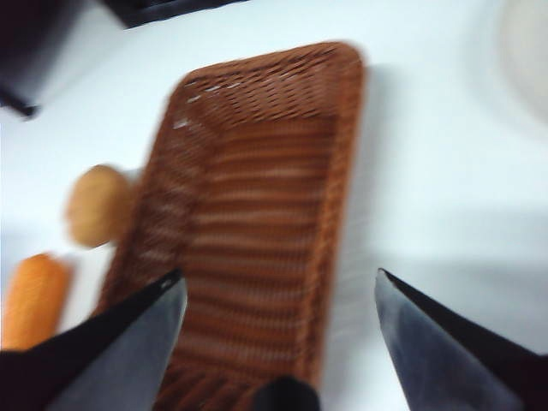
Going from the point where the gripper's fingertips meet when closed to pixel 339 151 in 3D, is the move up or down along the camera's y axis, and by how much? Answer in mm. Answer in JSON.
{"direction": "up", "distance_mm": 69}

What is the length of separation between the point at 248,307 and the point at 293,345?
51mm

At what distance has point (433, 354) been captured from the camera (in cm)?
9.5

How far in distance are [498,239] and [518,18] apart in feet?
0.606

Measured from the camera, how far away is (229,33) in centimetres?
50.4

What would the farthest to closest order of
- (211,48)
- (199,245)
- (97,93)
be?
(97,93), (211,48), (199,245)

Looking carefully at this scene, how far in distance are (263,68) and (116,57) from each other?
371 millimetres

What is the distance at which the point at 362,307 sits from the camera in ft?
0.964

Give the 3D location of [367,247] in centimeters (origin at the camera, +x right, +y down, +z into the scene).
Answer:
(7.0, 3.5, 31.0)

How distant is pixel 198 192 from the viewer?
0.391 m

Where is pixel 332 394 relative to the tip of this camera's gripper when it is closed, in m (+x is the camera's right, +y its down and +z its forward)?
(0.036, 0.107, 0.156)

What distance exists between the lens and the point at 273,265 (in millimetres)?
333

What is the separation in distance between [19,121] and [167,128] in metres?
0.448

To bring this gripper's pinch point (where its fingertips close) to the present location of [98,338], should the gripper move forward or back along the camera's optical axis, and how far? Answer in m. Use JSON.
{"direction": "back", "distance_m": 0.040}

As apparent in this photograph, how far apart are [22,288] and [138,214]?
176 millimetres

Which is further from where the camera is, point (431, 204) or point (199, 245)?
point (199, 245)

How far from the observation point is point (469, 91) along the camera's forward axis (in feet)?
1.065

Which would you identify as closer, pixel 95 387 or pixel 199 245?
pixel 95 387

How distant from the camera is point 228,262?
34.9 centimetres

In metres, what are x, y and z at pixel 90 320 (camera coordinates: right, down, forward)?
(-0.045, 0.028, 0.092)

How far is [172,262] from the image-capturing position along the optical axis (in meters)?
0.363

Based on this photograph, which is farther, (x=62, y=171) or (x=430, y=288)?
(x=62, y=171)

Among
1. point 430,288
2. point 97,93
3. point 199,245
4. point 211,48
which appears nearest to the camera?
point 430,288

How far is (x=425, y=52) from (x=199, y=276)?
29.4cm

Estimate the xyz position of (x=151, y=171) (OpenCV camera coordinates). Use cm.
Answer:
(-11.9, -3.0, 35.4)

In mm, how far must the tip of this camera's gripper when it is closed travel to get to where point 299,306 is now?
194

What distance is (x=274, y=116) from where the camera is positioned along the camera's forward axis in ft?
1.272
